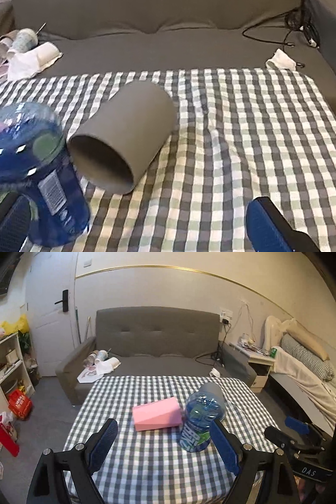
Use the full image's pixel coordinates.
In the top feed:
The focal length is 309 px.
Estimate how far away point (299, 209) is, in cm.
23.4
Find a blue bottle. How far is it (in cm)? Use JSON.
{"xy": [35, 173], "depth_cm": 19.4}
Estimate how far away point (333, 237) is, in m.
0.203
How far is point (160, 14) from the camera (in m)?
1.096
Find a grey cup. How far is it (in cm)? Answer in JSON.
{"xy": [122, 138], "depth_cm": 25.0}
